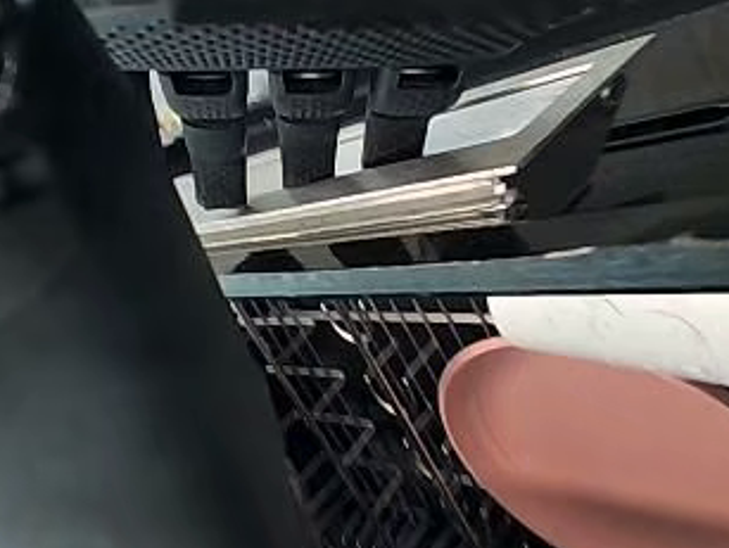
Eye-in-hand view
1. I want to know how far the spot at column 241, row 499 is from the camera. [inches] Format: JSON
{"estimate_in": 2.8}
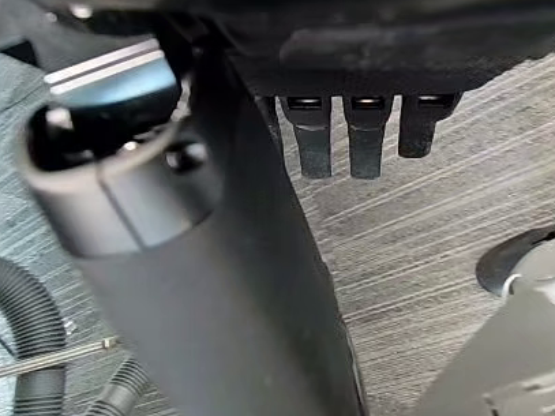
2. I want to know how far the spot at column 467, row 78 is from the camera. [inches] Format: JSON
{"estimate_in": 3.7}
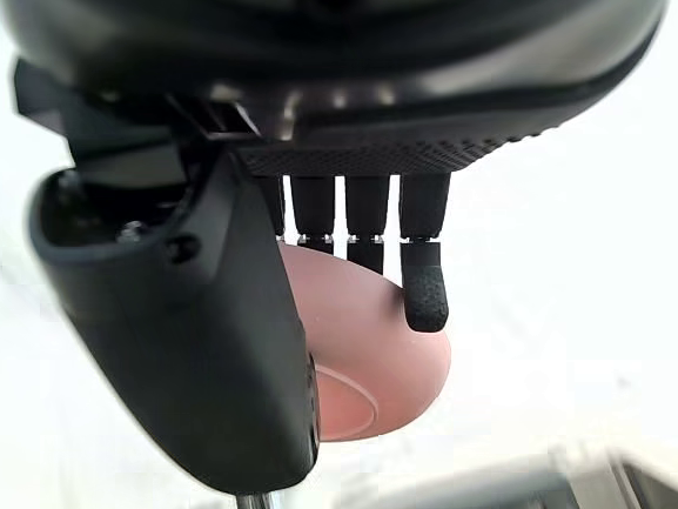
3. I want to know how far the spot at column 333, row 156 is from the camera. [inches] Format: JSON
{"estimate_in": 3.0}
